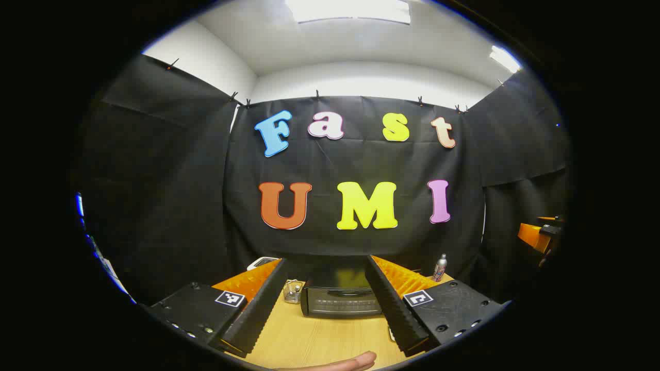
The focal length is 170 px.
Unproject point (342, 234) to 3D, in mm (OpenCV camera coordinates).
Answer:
(75, 268, 808)

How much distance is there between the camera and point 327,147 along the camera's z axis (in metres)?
0.915

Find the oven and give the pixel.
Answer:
(340,301)

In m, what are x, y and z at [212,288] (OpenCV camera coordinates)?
(-0.070, 0.069, 0.062)

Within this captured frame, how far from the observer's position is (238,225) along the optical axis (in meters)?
0.845

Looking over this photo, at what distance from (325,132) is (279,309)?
1048mm

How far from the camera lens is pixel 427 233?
74.7 centimetres

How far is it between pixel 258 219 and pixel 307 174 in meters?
0.399

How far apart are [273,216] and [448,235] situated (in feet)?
3.315

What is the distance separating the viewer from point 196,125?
2.133 ft

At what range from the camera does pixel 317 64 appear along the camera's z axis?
163.0cm

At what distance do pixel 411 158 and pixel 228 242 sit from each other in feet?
4.014

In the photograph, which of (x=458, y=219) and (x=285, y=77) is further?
(x=285, y=77)

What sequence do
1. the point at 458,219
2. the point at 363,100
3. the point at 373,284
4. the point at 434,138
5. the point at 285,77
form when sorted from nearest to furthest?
the point at 373,284 < the point at 458,219 < the point at 434,138 < the point at 363,100 < the point at 285,77

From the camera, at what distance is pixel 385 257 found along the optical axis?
75.3 cm

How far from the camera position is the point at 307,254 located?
79.8 cm

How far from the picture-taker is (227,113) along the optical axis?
85.1 centimetres

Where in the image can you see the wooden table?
(309, 340)

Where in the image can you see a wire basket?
(292, 290)

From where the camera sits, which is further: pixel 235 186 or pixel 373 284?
pixel 235 186
